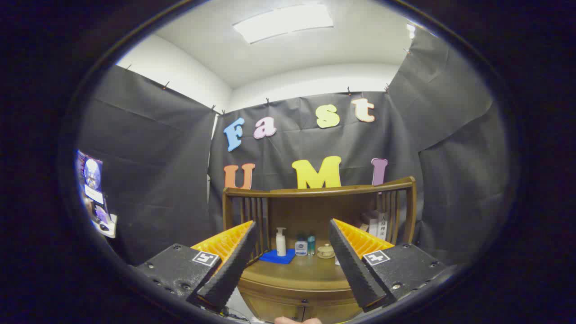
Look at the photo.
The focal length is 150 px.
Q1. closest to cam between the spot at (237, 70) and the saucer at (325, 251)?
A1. the saucer at (325, 251)

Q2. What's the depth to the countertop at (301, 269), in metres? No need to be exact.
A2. 0.44 m

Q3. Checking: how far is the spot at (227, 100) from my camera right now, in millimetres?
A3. 2421 mm

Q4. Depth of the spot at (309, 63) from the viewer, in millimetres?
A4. 1904 mm

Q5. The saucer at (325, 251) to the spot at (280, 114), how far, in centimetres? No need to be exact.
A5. 121 cm

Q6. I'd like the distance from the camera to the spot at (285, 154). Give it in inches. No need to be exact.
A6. 43 in

